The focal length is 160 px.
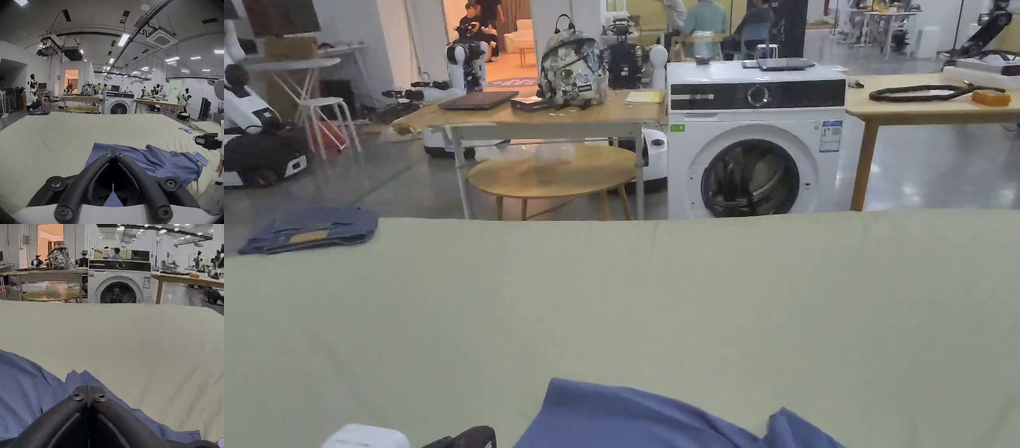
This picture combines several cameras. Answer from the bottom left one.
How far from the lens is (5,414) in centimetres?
25.9

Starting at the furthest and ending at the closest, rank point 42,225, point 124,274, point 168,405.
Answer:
point 42,225 → point 124,274 → point 168,405

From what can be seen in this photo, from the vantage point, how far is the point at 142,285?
1.456 meters

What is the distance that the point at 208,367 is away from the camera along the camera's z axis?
1.479ft

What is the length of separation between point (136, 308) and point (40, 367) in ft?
2.321

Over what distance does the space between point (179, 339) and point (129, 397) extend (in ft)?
1.190

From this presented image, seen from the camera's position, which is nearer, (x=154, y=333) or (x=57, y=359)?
(x=57, y=359)

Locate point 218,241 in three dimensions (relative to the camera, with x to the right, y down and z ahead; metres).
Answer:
(4.287, -3.408, 4.814)

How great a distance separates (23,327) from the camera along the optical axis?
626 mm

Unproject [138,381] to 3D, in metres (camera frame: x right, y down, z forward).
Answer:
(0.068, 0.114, 0.402)

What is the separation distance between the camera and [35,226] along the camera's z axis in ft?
16.404

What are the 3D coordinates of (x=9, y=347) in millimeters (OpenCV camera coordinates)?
(-341, 47, 478)

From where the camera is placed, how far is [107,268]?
4.524ft

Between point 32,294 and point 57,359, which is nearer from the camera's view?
point 57,359

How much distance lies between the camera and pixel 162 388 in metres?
0.377

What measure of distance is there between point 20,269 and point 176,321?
1702 millimetres

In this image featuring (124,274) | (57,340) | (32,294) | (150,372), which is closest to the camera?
(150,372)

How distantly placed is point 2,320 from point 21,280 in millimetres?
1110

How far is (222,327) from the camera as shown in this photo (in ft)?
2.424

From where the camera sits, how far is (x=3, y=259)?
4.738 metres

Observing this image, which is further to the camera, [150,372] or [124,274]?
[124,274]

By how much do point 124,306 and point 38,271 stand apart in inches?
40.61

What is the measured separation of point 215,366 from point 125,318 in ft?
1.551
